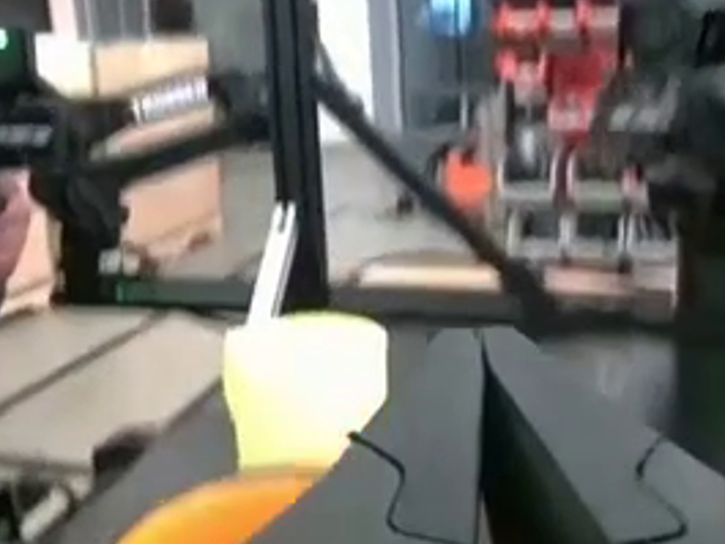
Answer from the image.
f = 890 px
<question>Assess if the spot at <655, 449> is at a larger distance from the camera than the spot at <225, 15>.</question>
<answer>no</answer>
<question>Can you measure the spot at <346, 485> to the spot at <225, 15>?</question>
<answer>454.4 cm</answer>
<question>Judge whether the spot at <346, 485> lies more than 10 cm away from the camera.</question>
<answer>no</answer>
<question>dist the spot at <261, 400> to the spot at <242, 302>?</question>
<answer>40.6 cm</answer>
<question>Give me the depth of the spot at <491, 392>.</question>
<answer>8.7 cm</answer>
